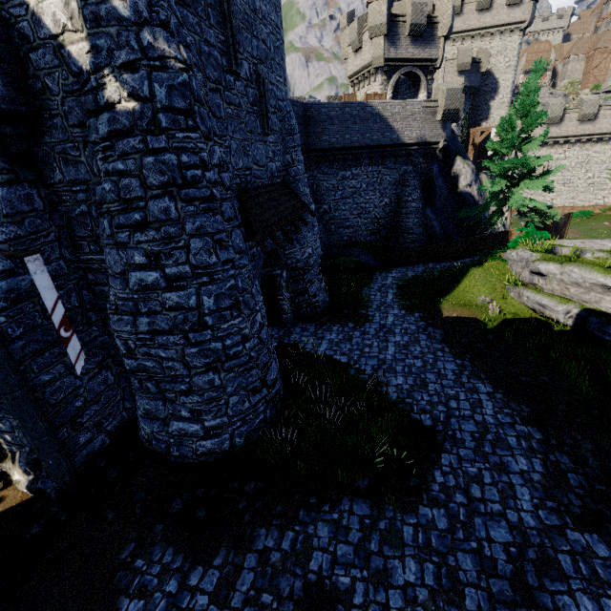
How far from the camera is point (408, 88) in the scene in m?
26.5

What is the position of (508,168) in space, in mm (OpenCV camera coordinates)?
(12555, -8478, 18906)

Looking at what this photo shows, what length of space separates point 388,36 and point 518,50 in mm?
25012

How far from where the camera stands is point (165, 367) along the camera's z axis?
7523 millimetres

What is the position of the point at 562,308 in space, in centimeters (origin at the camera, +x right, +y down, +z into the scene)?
(1024, 13, 1216)

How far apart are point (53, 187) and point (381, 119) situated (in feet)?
64.6

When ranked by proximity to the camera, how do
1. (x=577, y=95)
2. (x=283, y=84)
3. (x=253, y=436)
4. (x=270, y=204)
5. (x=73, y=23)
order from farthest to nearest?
(x=577, y=95)
(x=283, y=84)
(x=270, y=204)
(x=253, y=436)
(x=73, y=23)

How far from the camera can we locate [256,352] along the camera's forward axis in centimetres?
841

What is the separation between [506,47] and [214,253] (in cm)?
4789

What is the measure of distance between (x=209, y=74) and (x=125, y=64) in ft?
8.43

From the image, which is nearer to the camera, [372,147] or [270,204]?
[270,204]

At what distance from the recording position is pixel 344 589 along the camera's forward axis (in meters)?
5.59

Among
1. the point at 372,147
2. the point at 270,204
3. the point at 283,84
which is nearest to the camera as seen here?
the point at 270,204

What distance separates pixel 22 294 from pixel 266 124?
9150mm

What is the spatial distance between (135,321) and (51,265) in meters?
2.37

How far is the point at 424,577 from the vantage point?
568 cm

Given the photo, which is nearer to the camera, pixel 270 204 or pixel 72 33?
pixel 72 33

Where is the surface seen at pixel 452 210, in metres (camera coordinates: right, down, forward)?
(11.49, -7.40, 23.80)

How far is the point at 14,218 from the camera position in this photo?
6.53 metres

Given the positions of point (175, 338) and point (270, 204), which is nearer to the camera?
point (175, 338)

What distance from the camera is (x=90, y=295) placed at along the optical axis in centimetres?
829

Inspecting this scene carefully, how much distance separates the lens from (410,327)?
540 inches

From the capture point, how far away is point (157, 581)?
590 centimetres
